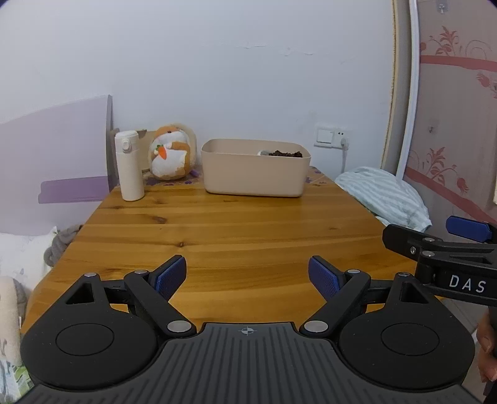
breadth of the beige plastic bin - 28cm
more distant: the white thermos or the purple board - The purple board
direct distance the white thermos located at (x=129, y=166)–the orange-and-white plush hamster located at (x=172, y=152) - 16cm
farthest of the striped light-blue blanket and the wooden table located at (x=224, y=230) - The striped light-blue blanket
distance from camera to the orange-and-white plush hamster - 66cm
